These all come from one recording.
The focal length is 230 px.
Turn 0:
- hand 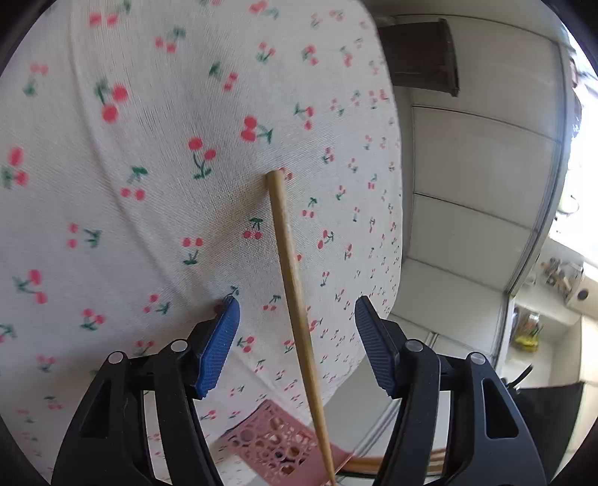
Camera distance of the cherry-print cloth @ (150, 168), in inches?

2.9

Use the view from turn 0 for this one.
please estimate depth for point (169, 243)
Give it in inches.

3.6

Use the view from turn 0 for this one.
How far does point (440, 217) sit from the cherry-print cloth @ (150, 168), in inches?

44.2

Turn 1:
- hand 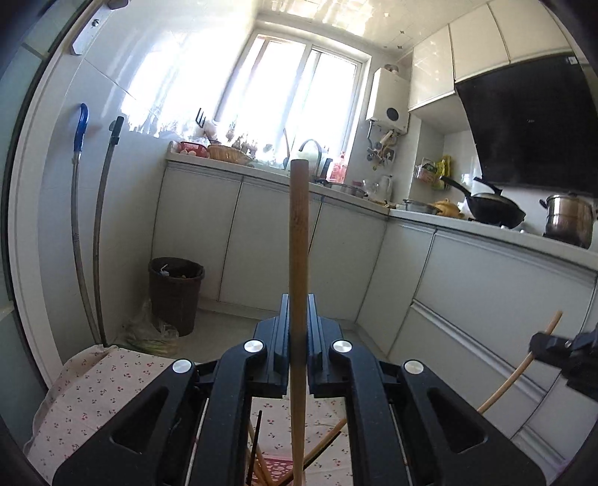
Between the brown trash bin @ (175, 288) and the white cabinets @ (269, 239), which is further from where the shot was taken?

white cabinets

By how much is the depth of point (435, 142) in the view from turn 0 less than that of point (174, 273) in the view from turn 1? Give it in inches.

8.4

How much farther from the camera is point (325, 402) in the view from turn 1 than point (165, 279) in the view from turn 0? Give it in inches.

12.9

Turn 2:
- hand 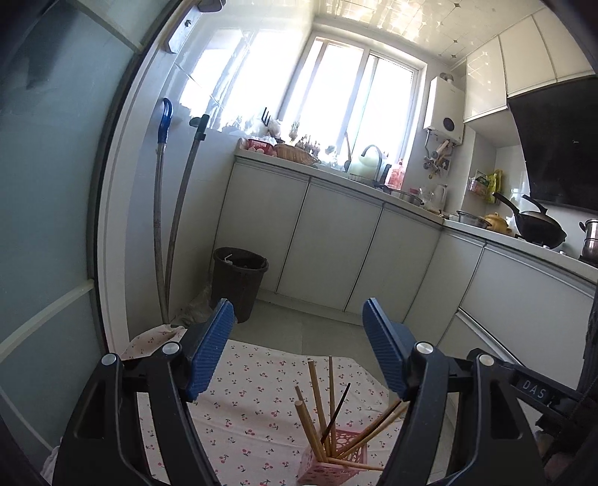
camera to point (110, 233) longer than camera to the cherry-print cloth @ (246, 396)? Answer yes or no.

no

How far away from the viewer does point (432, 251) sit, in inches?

46.3

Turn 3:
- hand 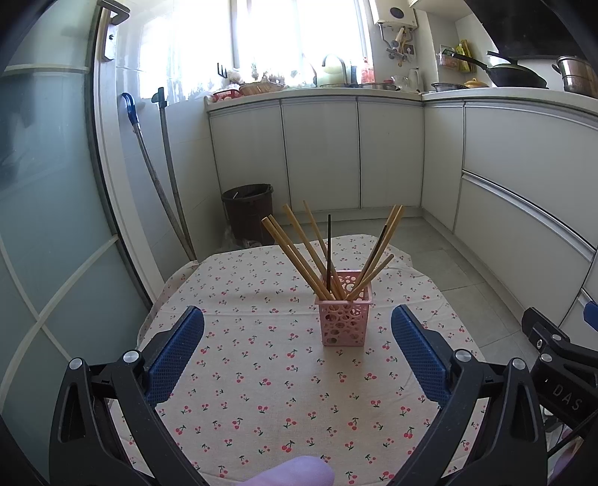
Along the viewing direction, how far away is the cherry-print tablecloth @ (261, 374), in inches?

12.0

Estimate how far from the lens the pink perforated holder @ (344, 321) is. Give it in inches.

12.3

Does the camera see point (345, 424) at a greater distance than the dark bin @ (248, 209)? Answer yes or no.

no

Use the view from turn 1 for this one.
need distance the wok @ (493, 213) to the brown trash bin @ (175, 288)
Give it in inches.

53.8

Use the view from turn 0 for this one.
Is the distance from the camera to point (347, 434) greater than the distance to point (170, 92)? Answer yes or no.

yes

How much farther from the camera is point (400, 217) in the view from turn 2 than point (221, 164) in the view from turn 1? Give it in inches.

6.2

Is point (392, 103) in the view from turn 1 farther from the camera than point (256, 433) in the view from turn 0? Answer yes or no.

yes

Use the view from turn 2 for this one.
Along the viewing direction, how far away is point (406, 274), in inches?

47.7

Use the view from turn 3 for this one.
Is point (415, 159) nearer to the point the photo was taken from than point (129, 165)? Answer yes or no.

no

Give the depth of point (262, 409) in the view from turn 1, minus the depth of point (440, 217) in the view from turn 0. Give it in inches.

-22.0

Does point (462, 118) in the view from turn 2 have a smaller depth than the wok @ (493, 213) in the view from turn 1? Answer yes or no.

no

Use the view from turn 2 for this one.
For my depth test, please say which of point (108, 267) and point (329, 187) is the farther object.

point (329, 187)

